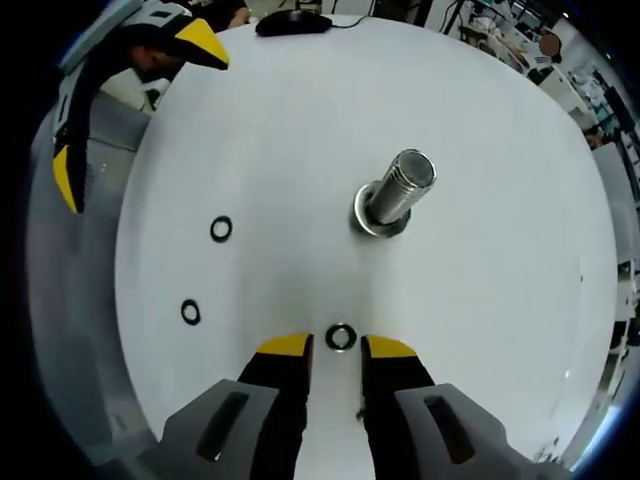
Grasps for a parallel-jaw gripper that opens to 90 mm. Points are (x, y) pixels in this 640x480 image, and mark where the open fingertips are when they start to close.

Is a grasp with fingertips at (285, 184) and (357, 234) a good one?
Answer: No

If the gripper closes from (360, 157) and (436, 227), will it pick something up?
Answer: Yes

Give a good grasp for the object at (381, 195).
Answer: [[359, 173], [423, 223]]

